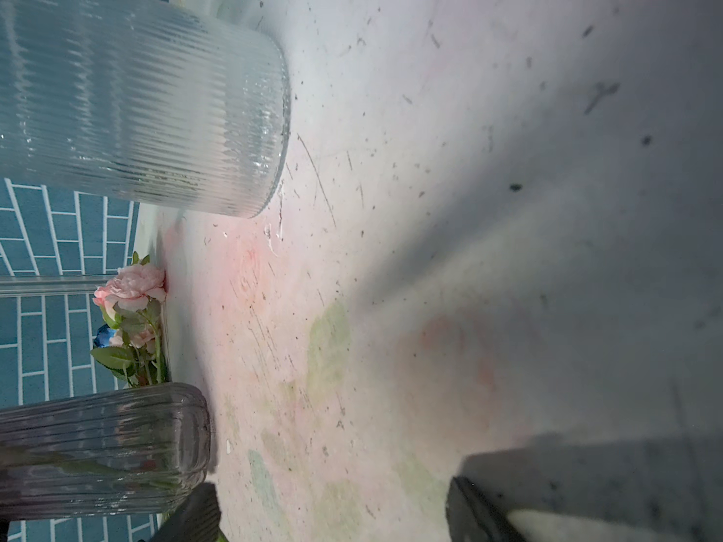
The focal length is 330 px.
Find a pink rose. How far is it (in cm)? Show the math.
Position in the image: (139, 283)
Edge pixels: (123, 267), (135, 310)
Span in pixels = √((135 − 123)² + (310 − 267)²) = 45 px
Real span ≈ 5.4 cm
Depth = focal length × real span ÷ span in pixels = 330 × 5.4 ÷ 45 = 39.6 cm
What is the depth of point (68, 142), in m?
0.136
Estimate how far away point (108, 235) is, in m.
0.682
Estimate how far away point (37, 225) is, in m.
0.607
